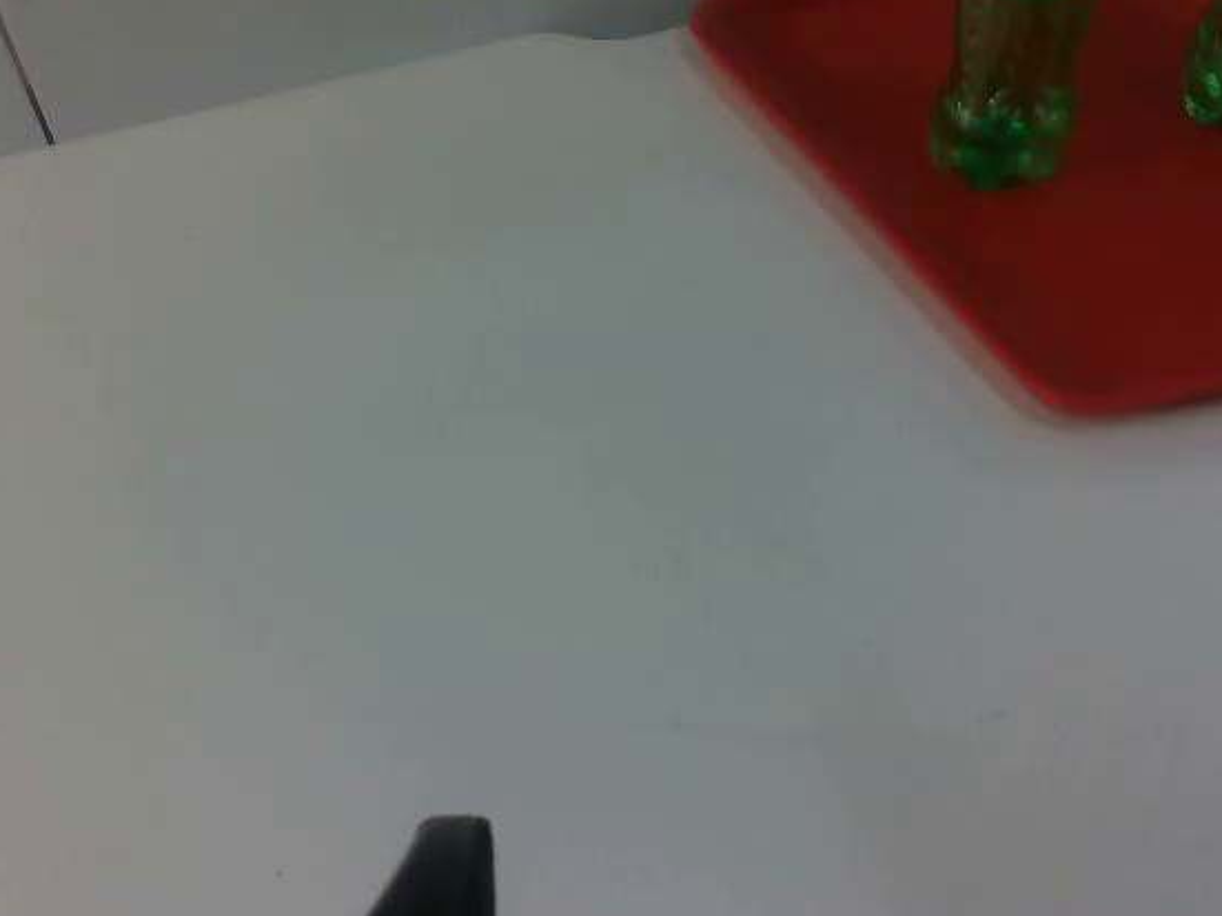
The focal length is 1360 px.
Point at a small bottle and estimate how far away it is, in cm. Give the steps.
Position in the image: (1005, 109)
Endpoints: (954, 68), (1074, 89)
Size in the image = sqrt((1074 - 954)^2 + (89 - 68)^2) = 122 px
Actual size: about 5.3 cm
Depth = focal length * actual size / size in the image = 1360 * 5.3 / 122 = 59.1 cm
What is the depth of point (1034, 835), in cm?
42.3
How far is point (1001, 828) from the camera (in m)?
0.42
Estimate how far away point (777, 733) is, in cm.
45.4
